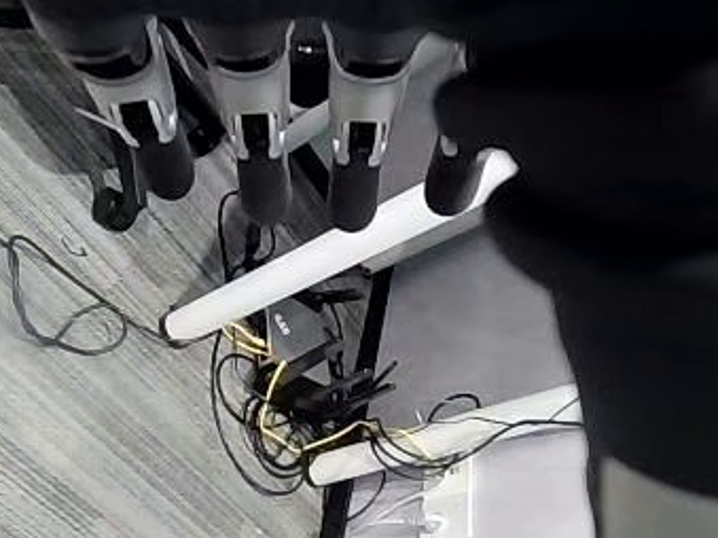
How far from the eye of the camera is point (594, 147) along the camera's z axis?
0.06 metres

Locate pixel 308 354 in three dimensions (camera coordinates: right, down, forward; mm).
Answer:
(-83, 138, 1038)

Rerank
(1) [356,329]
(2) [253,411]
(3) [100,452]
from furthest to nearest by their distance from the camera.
(1) [356,329] → (2) [253,411] → (3) [100,452]

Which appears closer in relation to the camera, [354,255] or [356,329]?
[354,255]

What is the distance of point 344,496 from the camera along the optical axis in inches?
41.21

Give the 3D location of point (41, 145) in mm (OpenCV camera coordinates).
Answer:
(-410, -158, 844)

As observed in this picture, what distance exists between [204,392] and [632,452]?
905 millimetres

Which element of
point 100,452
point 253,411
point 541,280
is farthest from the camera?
point 253,411

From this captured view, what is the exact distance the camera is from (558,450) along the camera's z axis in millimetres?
937

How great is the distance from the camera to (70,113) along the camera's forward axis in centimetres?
91.4

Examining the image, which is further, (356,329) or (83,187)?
(356,329)

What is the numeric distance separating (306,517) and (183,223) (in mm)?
500

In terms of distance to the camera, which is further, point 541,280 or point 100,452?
point 100,452

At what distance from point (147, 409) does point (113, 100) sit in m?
0.76

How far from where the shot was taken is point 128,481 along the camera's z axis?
765 mm

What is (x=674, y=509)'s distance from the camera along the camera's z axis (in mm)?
71

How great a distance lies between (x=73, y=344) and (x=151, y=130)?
698 millimetres

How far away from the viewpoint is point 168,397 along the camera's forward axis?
868mm

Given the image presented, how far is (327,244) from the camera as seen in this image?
2.655ft

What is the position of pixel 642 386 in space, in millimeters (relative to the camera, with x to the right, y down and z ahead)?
(27, 11, 65)

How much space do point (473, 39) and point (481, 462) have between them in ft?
3.23

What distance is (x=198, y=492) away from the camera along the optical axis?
33.53 inches

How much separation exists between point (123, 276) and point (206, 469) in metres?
0.28
